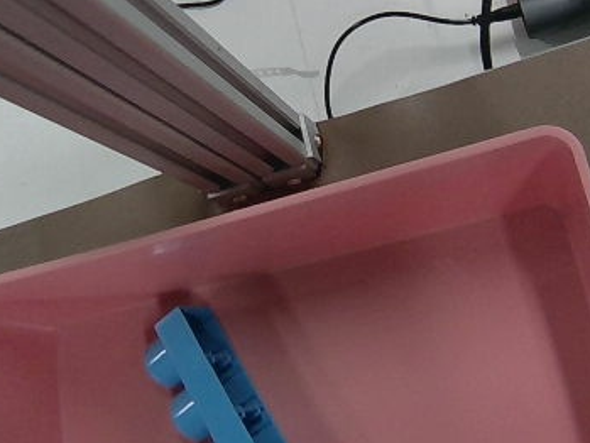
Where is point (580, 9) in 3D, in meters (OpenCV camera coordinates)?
(0.181, -0.134, 0.483)

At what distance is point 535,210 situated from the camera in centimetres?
39.5

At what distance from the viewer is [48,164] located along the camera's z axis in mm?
639

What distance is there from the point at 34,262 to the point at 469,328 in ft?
0.888

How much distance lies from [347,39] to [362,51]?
1.6 cm

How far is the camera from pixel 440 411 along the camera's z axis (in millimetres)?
396

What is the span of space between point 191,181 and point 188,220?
0.056 metres

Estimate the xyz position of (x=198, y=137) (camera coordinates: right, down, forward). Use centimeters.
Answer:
(-4.3, -3.8, 35.1)

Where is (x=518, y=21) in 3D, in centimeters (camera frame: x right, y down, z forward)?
(15.2, -13.6, 52.3)

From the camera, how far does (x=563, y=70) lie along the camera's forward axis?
1.315 ft

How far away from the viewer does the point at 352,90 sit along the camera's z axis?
55.9cm

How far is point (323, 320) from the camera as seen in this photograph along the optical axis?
42.4 centimetres

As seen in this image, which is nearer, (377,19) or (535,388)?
(535,388)

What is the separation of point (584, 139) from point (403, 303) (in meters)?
0.125

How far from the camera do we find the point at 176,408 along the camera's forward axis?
0.414 m

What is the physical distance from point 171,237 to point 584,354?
0.665 ft

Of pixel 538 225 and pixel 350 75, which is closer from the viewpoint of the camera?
pixel 538 225

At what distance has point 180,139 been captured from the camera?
34.7cm

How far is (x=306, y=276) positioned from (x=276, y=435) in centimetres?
8.4

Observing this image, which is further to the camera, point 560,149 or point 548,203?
point 548,203

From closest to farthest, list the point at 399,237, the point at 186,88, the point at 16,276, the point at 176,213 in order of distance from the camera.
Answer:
the point at 186,88
the point at 16,276
the point at 399,237
the point at 176,213

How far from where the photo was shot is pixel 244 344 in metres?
0.437

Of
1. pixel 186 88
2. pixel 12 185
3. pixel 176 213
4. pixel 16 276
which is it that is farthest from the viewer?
pixel 12 185
